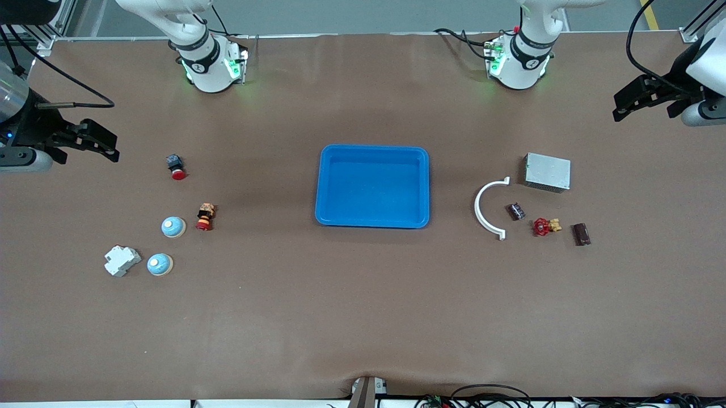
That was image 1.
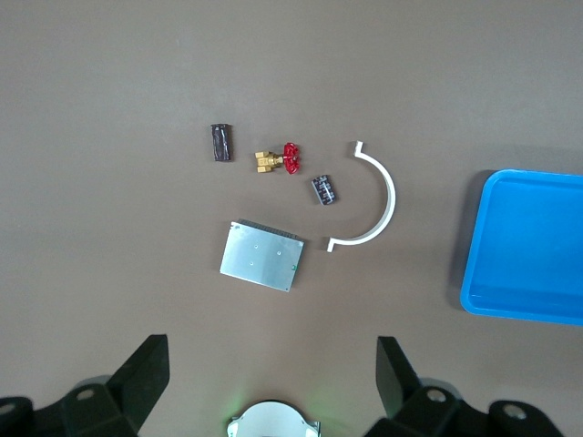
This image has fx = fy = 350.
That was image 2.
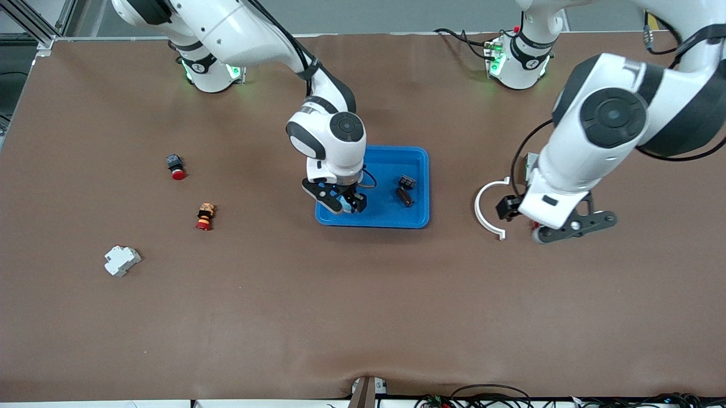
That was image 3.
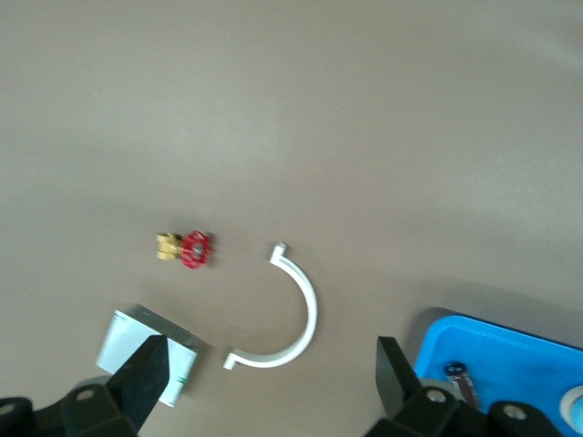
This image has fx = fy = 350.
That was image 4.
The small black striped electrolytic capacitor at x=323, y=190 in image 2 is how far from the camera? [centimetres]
Around 60.8 centimetres.
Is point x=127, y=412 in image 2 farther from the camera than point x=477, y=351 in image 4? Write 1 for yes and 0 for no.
0
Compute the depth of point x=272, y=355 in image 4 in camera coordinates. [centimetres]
Around 50.9 centimetres.
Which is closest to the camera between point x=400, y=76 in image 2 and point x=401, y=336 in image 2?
Point x=400, y=76 in image 2.
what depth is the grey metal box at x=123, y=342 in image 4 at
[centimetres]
Around 50.9 centimetres.
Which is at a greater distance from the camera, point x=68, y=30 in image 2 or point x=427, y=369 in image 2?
Point x=427, y=369 in image 2.
